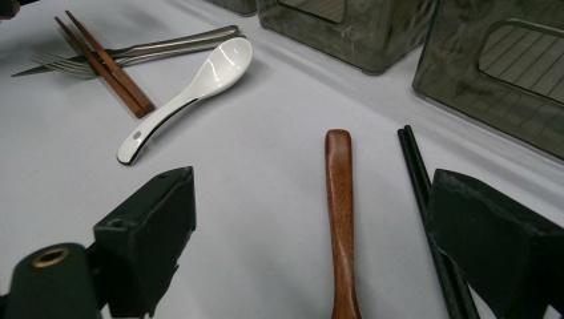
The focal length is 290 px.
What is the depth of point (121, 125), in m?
0.219
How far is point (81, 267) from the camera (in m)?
0.054
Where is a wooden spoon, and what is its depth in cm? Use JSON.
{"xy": [341, 213], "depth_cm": 14.4}
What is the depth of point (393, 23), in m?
0.198
